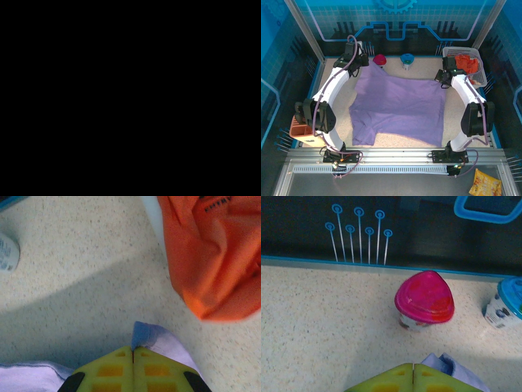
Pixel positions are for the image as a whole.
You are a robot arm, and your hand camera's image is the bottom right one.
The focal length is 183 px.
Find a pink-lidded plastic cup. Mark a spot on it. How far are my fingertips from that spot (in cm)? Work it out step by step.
Where the fingertips would meet: at (413, 374), depth ≈ 9.3 cm
Pink-lidded plastic cup: at (423, 298), depth ≈ 28.5 cm
Ahead = object depth - fingertip depth = 28.5 - 9.3 = 19.2 cm
Right of the fingertips ≈ 1.9 cm
Down from the fingertips ≈ -4.8 cm
Distance = √(ahead² + right² + down²) = √(19.2² + 1.9² + (-4.8)²) = 19.9 cm
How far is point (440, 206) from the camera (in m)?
0.323
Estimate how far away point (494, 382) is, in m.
0.360
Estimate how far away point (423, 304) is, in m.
0.281
